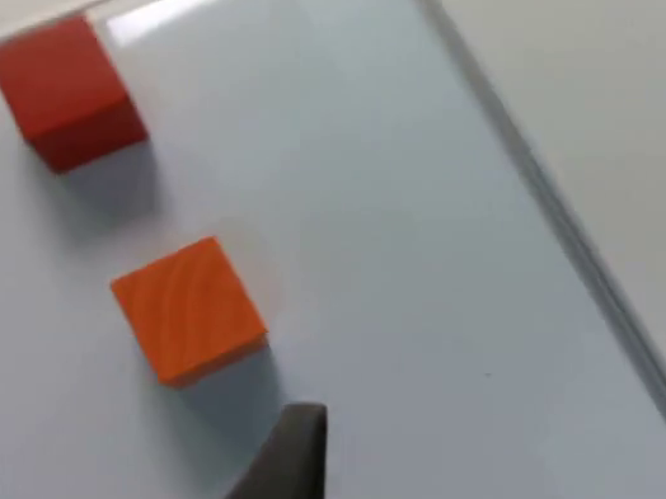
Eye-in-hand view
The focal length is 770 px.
Point (202, 146) appears at a camera distance of 401 mm.
The distance of point (112, 99) from the wood-grained orange cube at (188, 307) is about 103 mm.
From the lens, the wood-grained orange cube at (188, 307) is about 320 mm away.
In this image, the depth of point (112, 99) is roughly 350 mm.
Seen from the camera, point (605, 244) lies at a depth of 411 mm.
Point (592, 296) sits 402 mm from the camera.
